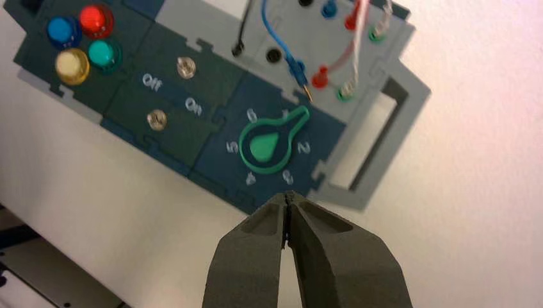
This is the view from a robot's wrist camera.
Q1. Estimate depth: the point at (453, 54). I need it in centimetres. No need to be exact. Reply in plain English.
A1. The point at (453, 54) sits 30 centimetres from the camera.

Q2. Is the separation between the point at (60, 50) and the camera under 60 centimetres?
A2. yes

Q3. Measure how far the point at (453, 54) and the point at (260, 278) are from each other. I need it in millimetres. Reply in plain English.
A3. The actual distance between the point at (453, 54) and the point at (260, 278) is close to 344 millimetres.

